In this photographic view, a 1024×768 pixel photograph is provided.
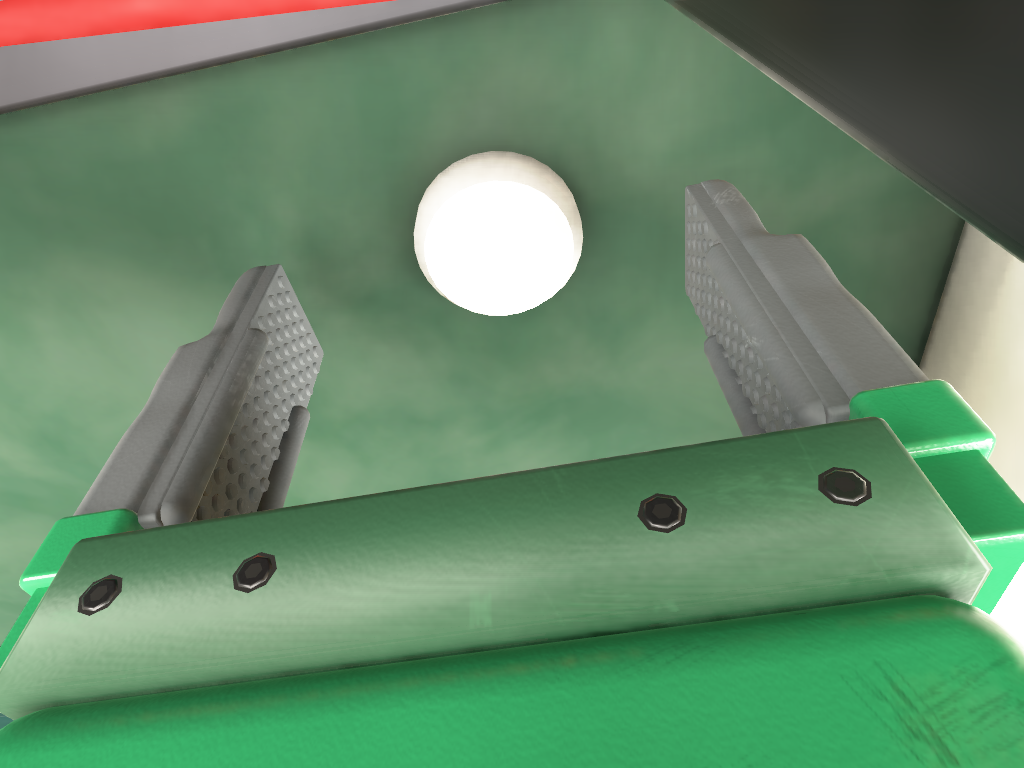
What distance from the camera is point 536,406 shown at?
206 millimetres

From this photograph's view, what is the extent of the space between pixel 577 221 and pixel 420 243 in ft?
0.132

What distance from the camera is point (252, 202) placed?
156mm

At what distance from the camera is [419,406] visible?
204 millimetres

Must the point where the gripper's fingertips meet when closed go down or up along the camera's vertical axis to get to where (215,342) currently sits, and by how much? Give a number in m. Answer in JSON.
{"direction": "down", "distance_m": 0.018}

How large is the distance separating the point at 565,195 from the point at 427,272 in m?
0.040

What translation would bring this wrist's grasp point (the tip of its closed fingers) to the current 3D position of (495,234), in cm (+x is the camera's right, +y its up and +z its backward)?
(0.2, 1.0, -0.1)

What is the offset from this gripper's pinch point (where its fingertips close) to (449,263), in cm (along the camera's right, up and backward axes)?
(-1.0, 0.4, -0.6)

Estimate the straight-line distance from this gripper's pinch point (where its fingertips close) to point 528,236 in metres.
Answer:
0.014

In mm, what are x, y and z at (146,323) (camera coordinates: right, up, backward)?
(-106, 18, -178)

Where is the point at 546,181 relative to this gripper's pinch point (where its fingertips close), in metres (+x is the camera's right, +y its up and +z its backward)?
(0.014, 0.022, 0.003)

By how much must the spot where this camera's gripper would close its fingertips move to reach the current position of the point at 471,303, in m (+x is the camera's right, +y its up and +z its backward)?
(-0.005, -0.005, -0.014)

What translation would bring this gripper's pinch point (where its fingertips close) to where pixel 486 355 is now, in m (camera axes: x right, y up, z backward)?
(-0.002, -0.018, -0.040)

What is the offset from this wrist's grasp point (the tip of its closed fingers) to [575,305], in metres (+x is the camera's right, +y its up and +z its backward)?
(0.024, -0.003, -0.030)

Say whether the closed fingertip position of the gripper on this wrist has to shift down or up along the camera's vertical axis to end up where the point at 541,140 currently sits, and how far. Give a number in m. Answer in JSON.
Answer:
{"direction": "up", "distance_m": 0.033}

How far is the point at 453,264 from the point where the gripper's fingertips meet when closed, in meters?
0.012

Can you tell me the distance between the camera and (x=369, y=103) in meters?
0.142

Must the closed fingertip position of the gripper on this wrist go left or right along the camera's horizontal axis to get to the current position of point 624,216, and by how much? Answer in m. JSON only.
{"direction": "right", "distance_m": 0.036}

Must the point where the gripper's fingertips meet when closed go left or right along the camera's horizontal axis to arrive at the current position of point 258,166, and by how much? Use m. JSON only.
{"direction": "left", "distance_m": 0.056}

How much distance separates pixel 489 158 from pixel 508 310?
0.131ft
